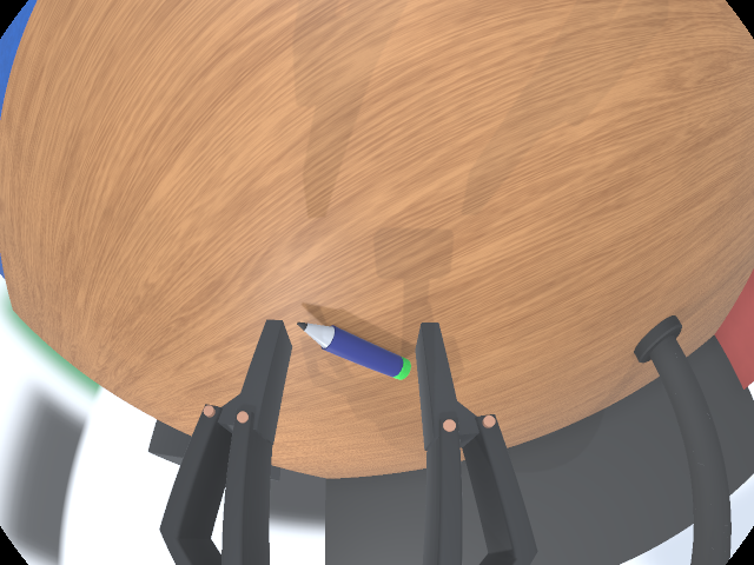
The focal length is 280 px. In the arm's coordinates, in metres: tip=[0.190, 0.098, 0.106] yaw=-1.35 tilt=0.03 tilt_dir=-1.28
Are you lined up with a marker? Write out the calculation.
Marker: at (358, 350)
Where the gripper would land: (354, 272)
Error right in the image ≈ 0.002 m
Error up in the image ≈ -0.060 m
Image right, in the arm's axes = (cos(yaw), sin(yaw)) = (cos(-1.35), sin(-1.35)) = (0.219, -0.976)
Image up, in the arm's axes = (-sin(yaw), cos(yaw)) = (0.976, 0.219)
Move = error right × image right + error up × image up = 0.002 × (0.219, -0.976) + (-0.060) × (0.976, 0.219) = (-0.058, -0.015) m
New position = tip + move = (0.190, 0.098) + (-0.058, -0.015) = (0.132, 0.083) m
Length of the move = √((-0.058)² + (-0.015)²) = 0.060 m
Lined up (within 0.02 m)? 0.060 ≥ 0.02, so no
